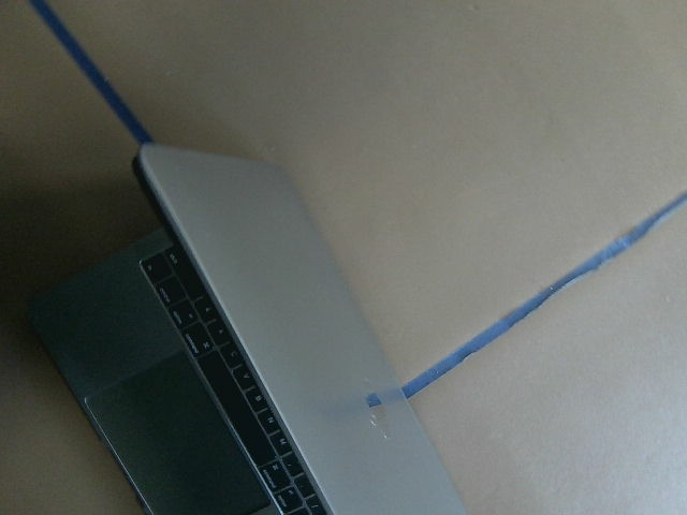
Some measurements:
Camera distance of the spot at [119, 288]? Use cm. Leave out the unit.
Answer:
36
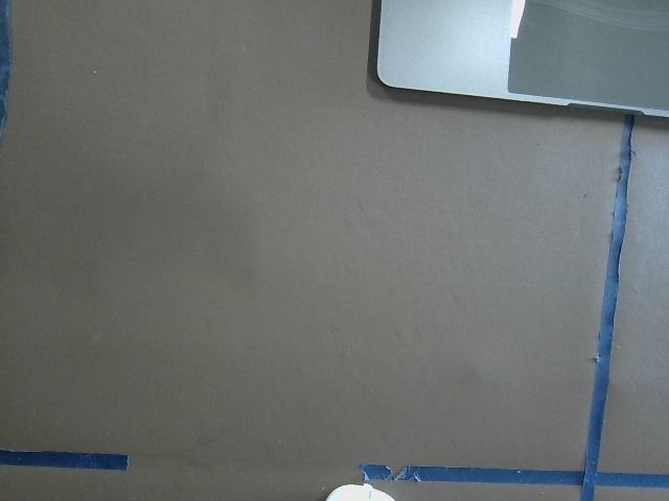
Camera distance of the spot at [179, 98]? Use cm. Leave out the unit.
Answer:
30
